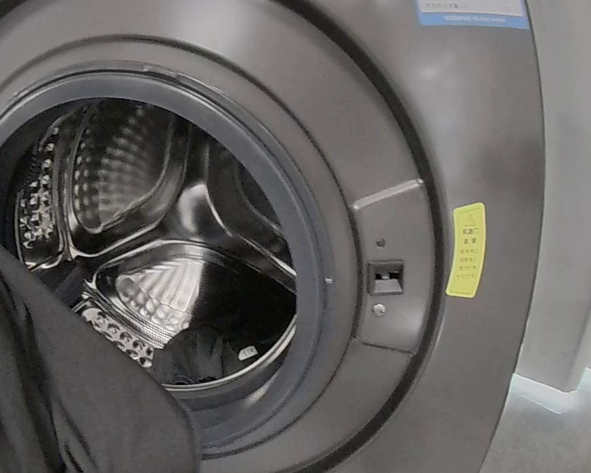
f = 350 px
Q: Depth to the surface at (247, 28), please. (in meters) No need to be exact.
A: roughly 0.19 m
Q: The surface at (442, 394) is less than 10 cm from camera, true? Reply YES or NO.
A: NO
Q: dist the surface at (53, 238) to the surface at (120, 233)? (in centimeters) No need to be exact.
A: roughly 13 cm
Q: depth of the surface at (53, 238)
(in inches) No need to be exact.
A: roughly 20 in
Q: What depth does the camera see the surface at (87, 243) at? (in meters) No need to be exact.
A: roughly 0.52 m
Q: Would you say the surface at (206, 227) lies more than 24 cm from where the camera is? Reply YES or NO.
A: YES
